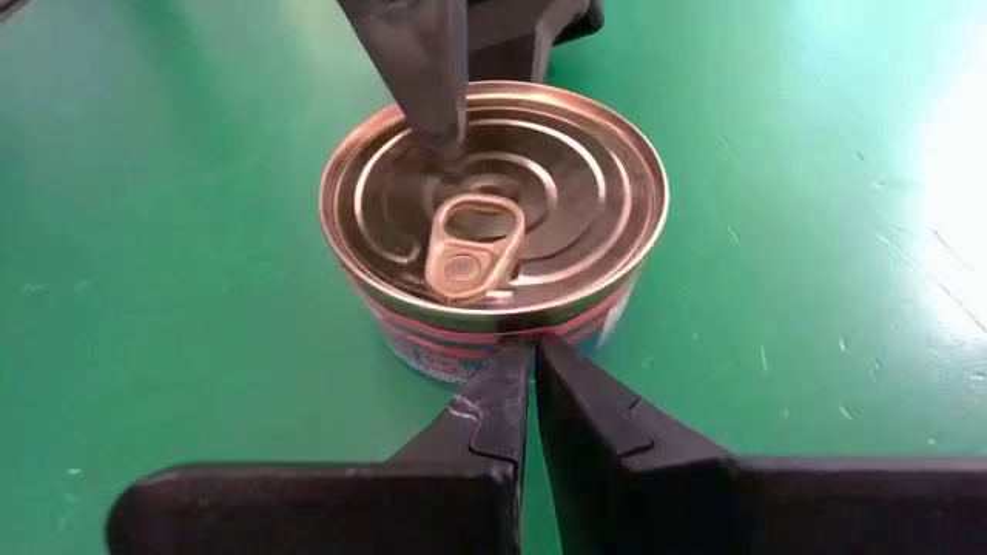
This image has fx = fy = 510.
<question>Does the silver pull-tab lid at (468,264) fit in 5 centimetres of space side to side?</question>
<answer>yes</answer>
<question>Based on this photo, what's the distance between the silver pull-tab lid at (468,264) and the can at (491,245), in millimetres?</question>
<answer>7 millimetres</answer>
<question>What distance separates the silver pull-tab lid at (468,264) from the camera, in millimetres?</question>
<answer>112 millimetres</answer>
